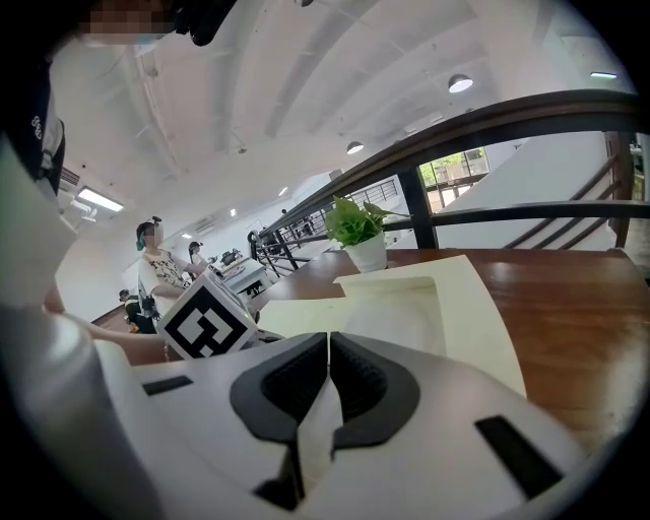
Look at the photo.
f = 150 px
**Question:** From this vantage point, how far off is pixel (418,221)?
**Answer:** 417 millimetres

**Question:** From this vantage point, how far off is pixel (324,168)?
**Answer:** 4295 millimetres

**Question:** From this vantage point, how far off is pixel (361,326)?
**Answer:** 240 millimetres

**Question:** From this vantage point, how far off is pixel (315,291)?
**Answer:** 433 millimetres

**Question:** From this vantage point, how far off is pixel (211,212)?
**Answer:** 3251 millimetres

